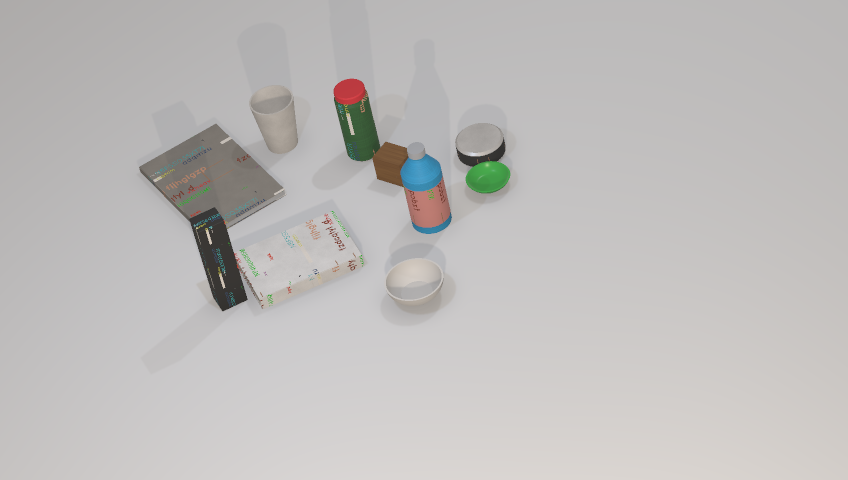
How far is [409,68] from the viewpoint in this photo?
5324mm

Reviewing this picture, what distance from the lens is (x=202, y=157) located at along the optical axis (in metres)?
5.222

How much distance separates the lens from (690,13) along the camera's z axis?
5304 millimetres

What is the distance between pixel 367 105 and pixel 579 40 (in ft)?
1.485

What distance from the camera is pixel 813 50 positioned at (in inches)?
203.78

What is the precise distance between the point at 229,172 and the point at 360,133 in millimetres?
252

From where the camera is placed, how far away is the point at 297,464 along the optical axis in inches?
183.85

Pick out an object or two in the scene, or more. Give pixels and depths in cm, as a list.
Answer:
- block [390,163]: 507.1 cm
- book [298,259]: 497.3 cm

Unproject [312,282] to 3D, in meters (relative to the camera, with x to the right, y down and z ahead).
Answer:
(-0.188, 0.072, 4.946)

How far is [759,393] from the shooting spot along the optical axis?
461.4 centimetres

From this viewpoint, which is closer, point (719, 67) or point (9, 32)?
point (719, 67)

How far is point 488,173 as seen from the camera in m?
5.080

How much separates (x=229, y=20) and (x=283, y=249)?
68.1cm

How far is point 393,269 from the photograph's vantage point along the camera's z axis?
4906mm

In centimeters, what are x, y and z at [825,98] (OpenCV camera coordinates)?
(69.5, -24.5, 508.1)

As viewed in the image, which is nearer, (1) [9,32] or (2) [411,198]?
(2) [411,198]

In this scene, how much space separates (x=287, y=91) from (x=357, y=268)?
396mm

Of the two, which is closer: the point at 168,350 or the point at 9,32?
the point at 168,350
